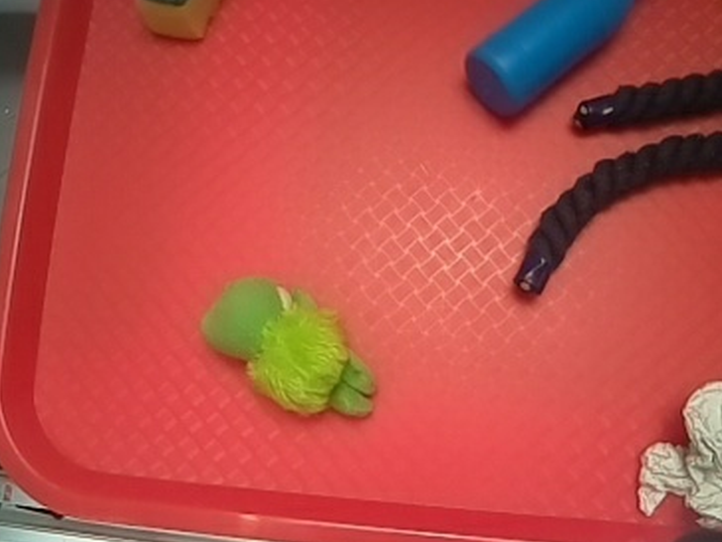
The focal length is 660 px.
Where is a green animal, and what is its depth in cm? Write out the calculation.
Pixel: (290, 340)
Opposite edges: (218, 299), (372, 402)
Apparent span = √((372 − 218)² + (402 − 299)²) = 185 px
True span ≈ 7.6 cm
Distance from the camera = focal length × true span ÷ apparent span = 660 × 7.6 ÷ 185 = 27.1 cm
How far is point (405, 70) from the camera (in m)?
0.297
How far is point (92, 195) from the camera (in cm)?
29.7
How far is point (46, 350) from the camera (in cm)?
29.3
